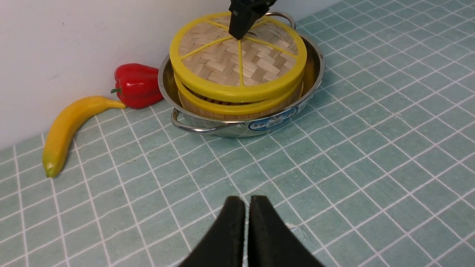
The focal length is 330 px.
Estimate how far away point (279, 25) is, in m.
0.56
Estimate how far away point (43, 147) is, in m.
0.57
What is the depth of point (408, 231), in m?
0.41
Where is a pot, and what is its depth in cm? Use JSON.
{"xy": [197, 124], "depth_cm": 51.0}
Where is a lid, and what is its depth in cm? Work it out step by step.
Position in the image: (235, 71)
Edges: (170, 50), (304, 65)
Size in the image = √((304 − 170)² + (65 − 50)²) = 135 px
Real size ≈ 20.4 cm
Depth = focal length × real size / size in the image = 330 × 20.4 / 135 = 49.9 cm
